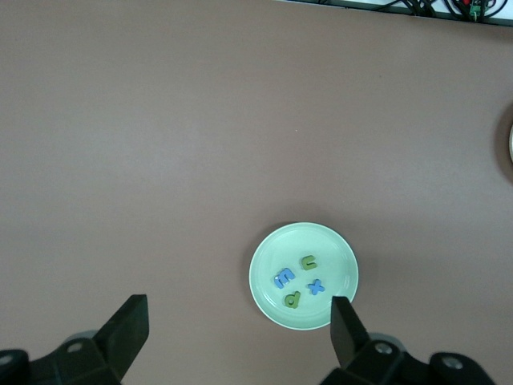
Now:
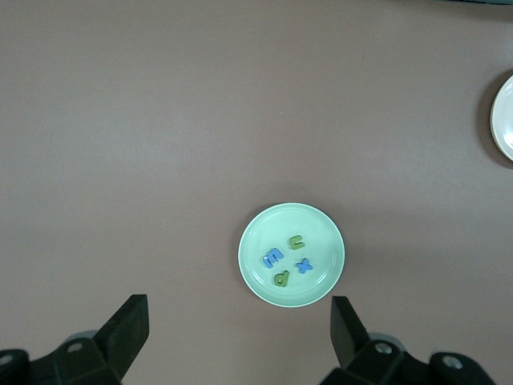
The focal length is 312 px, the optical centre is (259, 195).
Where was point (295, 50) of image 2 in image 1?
[312, 67]
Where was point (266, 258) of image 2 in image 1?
[277, 278]
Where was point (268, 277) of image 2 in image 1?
[279, 298]
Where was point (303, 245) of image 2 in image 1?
[315, 265]
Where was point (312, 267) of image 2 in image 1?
[324, 288]
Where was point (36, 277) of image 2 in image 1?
[41, 291]
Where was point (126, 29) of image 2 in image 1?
[142, 42]
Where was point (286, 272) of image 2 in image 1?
[297, 293]
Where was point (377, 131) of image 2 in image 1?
[394, 151]
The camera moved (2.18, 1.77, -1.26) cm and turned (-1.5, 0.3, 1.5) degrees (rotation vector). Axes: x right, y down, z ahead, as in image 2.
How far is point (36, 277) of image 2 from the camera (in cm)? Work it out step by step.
In image 1: (41, 291)
Lens distortion: small
Corrected for the turn = (41, 291) rotated by (1.5, -0.3, -1.5) degrees = (43, 288)
Parallax in y = 288 - 277 = 11 px
Pixels from centre = 288 - 195 = 93 px
Depth = (focal length * move down - pixels from centre * move ahead) / parallax = (312 * 1.77 - 93 * (-1.26)) / 11 = (552.24 - (-117.18)) / 11 = 669.42 / 11 = 60.9 cm
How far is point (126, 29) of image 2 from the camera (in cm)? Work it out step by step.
In image 1: (142, 42)
Lens distortion: small
Corrected for the turn = (142, 42) rotated by (1.5, -0.3, -1.5) degrees = (134, 35)
Parallax in x = 134 - 126 = 8 px, too small to triangulate
Depth: about 57.5 cm
